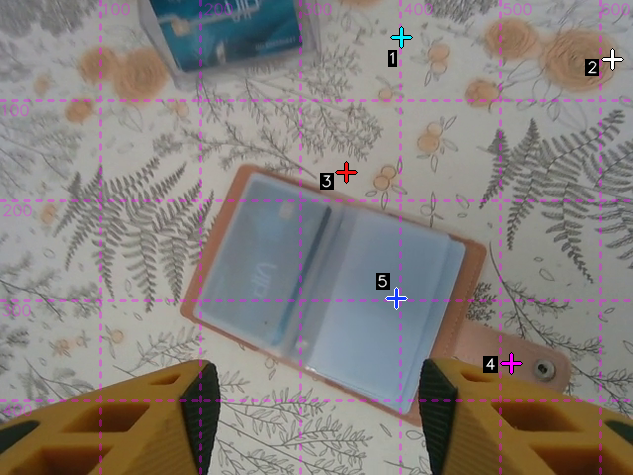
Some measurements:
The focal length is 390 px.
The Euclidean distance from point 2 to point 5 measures nineteen centimetres.
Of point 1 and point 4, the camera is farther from point 1.
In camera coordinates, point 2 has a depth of twenty-two centimetres.
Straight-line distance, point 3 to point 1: ten centimetres.
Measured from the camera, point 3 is twenty-four centimetres away.
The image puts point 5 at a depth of twenty-one centimetres.
